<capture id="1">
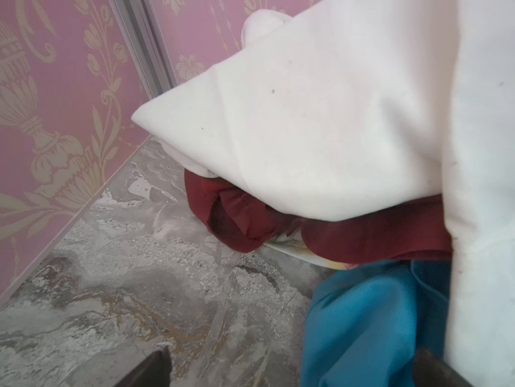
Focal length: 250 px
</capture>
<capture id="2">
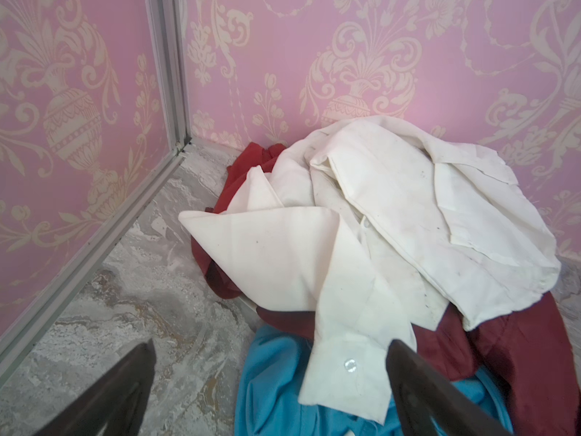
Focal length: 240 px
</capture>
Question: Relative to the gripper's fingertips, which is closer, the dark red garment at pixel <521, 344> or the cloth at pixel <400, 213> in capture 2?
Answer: cloth

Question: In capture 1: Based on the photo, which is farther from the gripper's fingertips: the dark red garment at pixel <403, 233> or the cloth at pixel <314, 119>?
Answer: cloth

